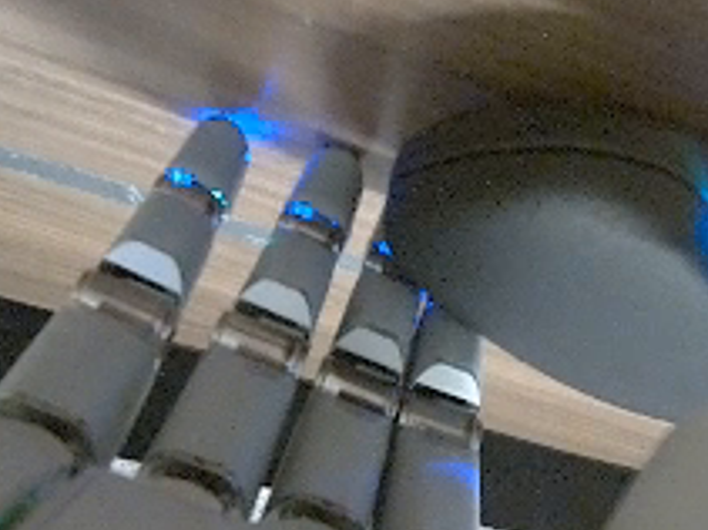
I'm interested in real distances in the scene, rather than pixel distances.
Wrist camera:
Q: need distance the spot at (592,149) to the spot at (632,216)
A: 0.012 m
Q: Camera-to-case at (568,256) range?
A: 0.121 m
Q: Is the spot at (102,155) less than 0.1 m out from the lens?
A: no
Q: From the camera, how far is the spot at (575,192)?
A: 0.116 m
Q: Estimate how far from the lens the spot at (562,300) is.
A: 0.131 m
Q: Let me check the distance from the case at (568,256) to the spot at (68,109).
A: 0.139 m
Q: Which is nearer to us in this shot, the spot at (323,186) or the spot at (632,216)?
A: the spot at (632,216)
